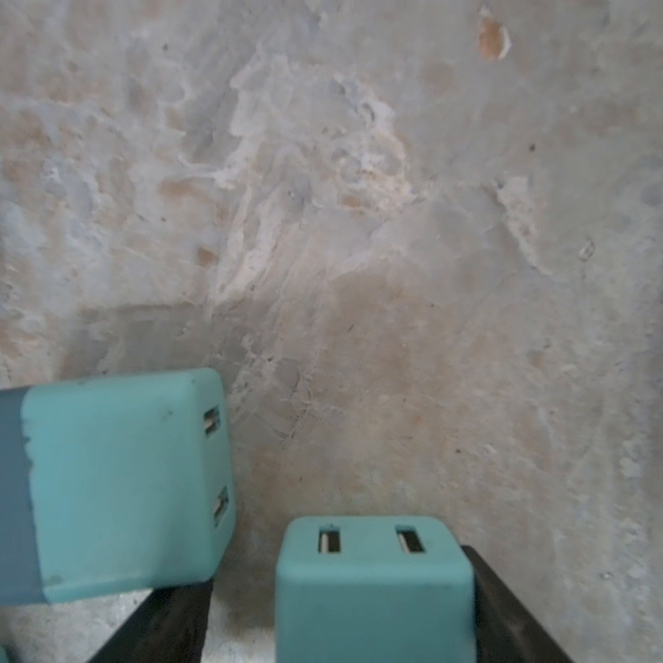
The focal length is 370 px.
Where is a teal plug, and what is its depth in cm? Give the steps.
Location: (373, 592)
Endpoints: (275, 589), (474, 589)
Size in pixels = 474 − 275 = 199 px
Real size ≈ 4.0 cm
Depth = focal length × real size ÷ size in pixels = 370 × 4.0 ÷ 199 = 7.4 cm
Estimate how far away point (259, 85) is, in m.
0.094
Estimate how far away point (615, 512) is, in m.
0.096
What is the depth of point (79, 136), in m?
0.095
